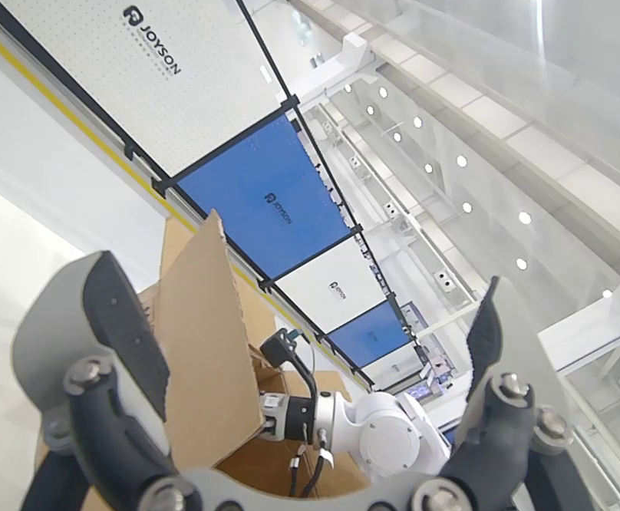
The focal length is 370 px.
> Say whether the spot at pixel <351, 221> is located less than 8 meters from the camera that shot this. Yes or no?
Yes.
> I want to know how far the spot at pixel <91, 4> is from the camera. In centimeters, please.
183.8 centimeters.
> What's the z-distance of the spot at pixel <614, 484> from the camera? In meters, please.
7.235 meters.
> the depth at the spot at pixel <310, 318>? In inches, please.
176.8 inches.
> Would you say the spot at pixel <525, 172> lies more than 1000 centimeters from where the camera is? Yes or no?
No.
